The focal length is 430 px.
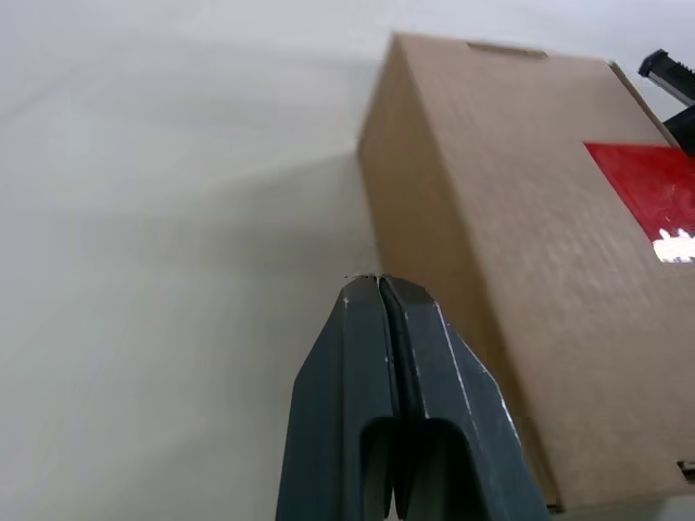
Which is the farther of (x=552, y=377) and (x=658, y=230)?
(x=658, y=230)

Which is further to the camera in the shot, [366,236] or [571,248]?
[366,236]

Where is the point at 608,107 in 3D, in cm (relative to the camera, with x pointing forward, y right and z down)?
(15.8, 9.8, -5.8)

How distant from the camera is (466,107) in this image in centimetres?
14.2

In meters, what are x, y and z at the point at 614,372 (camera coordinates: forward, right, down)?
(0.092, 0.058, 0.024)

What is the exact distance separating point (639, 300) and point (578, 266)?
0.02 metres

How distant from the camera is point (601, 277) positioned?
10.8 cm

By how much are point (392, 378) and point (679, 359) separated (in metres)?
0.08

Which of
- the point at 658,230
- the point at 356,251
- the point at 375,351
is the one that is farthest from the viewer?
the point at 356,251

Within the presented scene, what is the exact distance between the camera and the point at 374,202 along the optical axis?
0.18m

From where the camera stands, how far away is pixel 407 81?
151mm

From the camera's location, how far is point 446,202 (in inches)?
4.74

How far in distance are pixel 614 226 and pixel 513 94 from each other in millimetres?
60

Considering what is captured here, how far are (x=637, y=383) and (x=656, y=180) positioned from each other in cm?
8.0

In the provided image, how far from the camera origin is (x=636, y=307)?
10.4 centimetres

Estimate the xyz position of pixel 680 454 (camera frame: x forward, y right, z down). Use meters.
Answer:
(0.084, 0.067, 0.038)

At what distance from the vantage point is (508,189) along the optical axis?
0.400 ft

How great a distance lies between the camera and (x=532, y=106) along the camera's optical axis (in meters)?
0.15

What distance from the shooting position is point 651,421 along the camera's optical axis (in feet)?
0.28

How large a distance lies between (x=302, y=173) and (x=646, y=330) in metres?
0.14

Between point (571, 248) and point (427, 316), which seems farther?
point (571, 248)

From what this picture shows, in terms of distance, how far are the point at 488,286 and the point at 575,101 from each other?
0.10m

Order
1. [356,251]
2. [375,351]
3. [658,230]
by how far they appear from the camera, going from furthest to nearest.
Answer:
[356,251] > [658,230] > [375,351]
